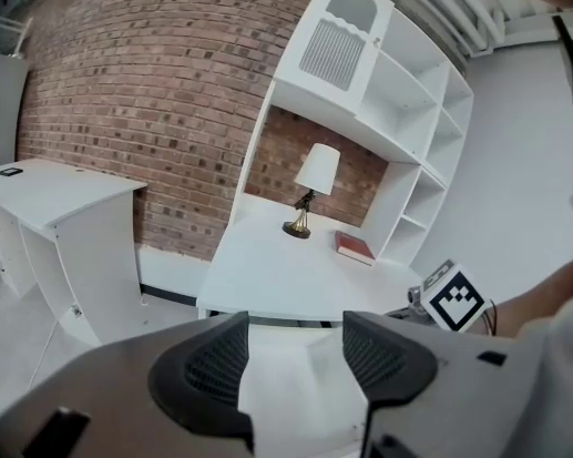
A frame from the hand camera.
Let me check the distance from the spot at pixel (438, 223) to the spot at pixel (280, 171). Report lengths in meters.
1.22
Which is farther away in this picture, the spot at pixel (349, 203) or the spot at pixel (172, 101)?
spot at pixel (349, 203)
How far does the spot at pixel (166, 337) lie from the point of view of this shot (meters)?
0.05
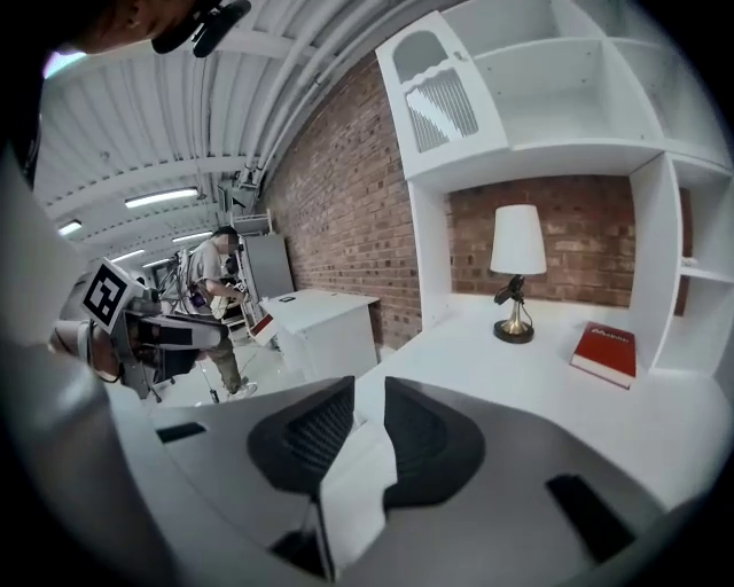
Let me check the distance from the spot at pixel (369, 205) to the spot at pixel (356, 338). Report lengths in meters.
0.85
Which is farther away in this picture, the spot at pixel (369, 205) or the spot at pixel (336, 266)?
spot at pixel (336, 266)
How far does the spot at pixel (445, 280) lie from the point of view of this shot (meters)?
0.67
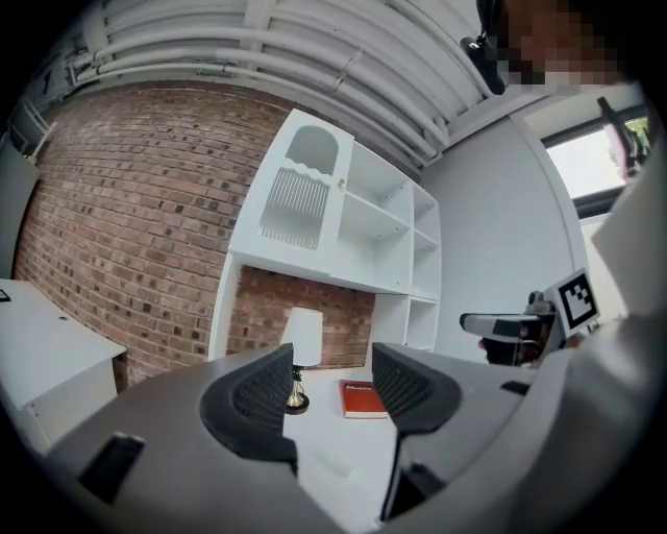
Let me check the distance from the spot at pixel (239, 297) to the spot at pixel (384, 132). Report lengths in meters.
1.55
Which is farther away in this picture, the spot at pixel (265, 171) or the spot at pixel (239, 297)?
spot at pixel (239, 297)
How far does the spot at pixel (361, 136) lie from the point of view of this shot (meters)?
1.12
